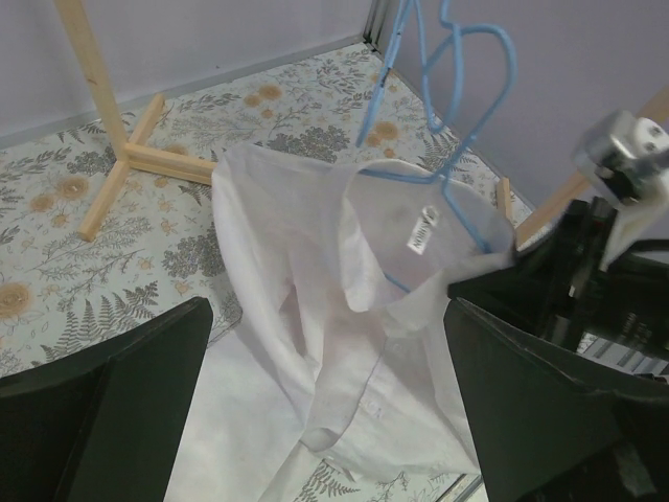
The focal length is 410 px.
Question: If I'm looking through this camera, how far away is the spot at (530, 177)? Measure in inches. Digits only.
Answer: 29.6

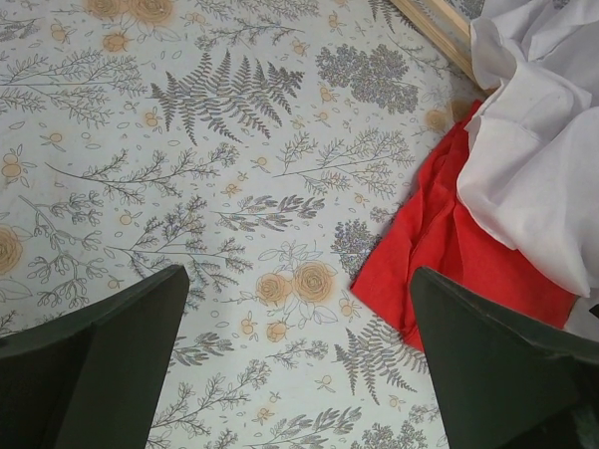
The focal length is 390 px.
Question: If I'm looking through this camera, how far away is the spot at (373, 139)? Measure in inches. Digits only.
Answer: 16.8

